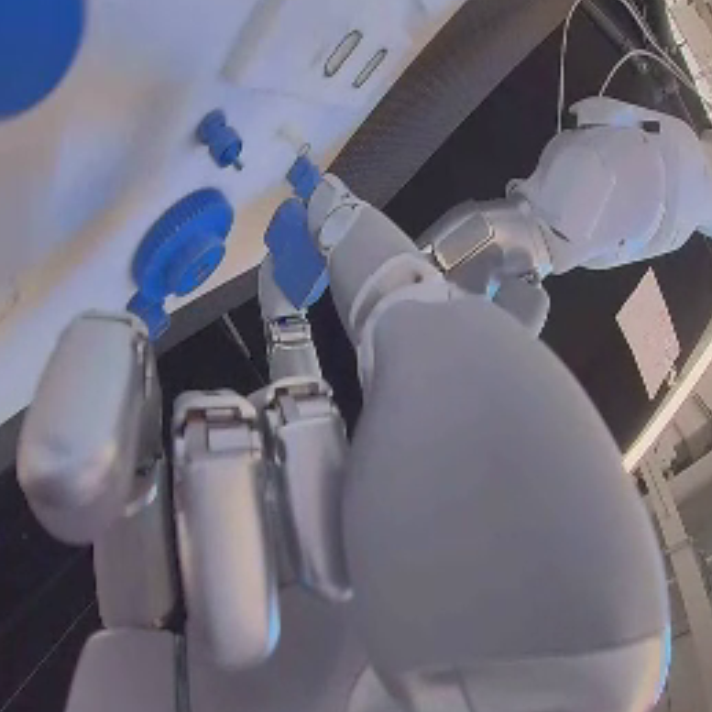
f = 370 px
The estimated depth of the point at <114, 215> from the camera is 13 centimeters.
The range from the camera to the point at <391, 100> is 27 centimeters.
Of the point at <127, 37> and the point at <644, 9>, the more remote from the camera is the point at <644, 9>.
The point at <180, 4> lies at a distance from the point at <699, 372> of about 283 centimeters.
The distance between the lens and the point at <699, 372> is 176 centimeters.
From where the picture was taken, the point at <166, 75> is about 10 centimeters away.
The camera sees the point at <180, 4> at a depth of 8 centimeters.
